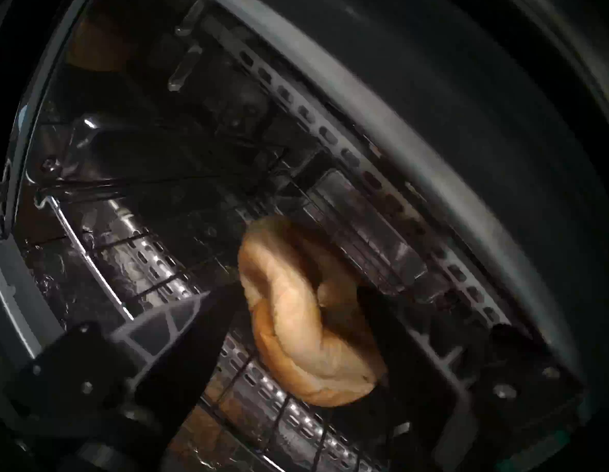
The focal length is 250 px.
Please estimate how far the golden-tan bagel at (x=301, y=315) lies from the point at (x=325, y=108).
3.5 inches
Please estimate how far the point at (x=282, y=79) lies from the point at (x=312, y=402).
5.7 inches
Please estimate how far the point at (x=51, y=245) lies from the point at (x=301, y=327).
6.2 inches
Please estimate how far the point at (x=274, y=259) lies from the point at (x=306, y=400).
2.4 inches
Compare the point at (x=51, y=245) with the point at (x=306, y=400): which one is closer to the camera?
The point at (x=306, y=400)
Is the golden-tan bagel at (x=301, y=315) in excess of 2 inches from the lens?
Yes
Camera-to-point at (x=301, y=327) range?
3.8 inches
